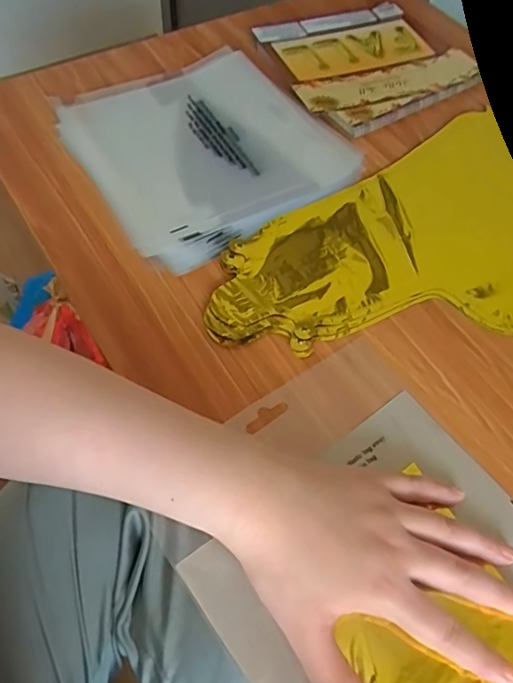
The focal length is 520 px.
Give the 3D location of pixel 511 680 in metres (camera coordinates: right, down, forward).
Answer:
(0.133, 0.177, 0.273)

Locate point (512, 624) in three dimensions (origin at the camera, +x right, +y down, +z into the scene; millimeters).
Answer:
(144, 159, 294)

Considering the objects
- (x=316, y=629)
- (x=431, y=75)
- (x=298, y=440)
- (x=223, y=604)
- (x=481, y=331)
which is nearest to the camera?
(x=316, y=629)

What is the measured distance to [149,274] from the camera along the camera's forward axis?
0.401 meters

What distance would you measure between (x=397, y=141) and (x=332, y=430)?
1.034ft

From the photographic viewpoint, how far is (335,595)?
10.56 inches

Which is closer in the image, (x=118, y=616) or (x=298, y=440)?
(x=298, y=440)

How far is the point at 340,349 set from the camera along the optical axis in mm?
382

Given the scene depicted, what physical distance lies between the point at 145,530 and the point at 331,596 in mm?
211

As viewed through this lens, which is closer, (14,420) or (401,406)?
(14,420)

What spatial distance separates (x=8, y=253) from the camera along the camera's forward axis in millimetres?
1664

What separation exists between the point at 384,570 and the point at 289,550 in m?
0.053

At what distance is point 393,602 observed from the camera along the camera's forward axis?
27.3 cm

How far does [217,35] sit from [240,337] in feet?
1.302

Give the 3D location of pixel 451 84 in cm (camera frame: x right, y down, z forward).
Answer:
(19.9, -26.3, 53.4)

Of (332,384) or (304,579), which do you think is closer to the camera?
(304,579)

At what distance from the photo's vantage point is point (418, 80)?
0.535m

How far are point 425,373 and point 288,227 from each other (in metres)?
0.162

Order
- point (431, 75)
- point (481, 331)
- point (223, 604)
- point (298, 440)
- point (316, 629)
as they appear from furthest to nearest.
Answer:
point (431, 75) → point (481, 331) → point (298, 440) → point (223, 604) → point (316, 629)

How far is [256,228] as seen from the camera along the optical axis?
432 mm

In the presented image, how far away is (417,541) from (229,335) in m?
0.182

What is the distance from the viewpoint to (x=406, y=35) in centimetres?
57.1

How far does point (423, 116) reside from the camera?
0.523 m
